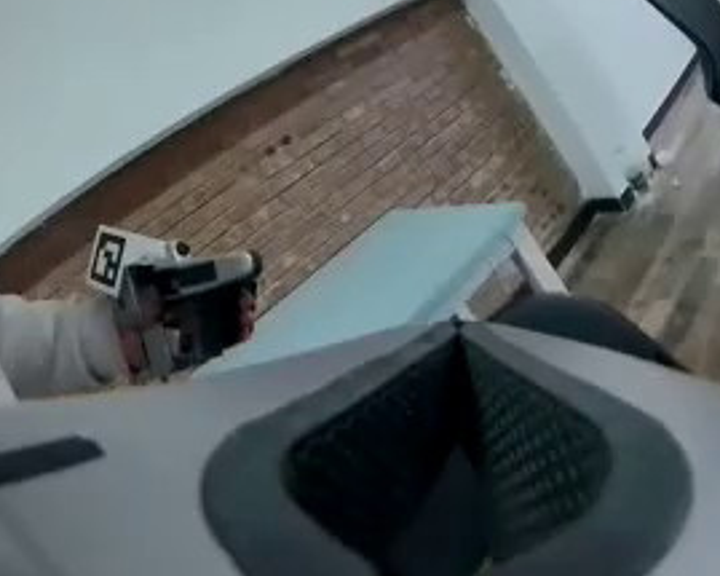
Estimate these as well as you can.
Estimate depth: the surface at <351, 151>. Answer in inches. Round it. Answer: 60
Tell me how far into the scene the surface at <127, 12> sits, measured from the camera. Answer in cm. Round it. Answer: 110
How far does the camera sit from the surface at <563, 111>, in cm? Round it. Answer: 160
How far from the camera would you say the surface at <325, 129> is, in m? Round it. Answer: 1.48
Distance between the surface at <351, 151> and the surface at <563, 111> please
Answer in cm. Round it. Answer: 103
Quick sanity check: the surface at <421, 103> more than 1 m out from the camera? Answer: Yes
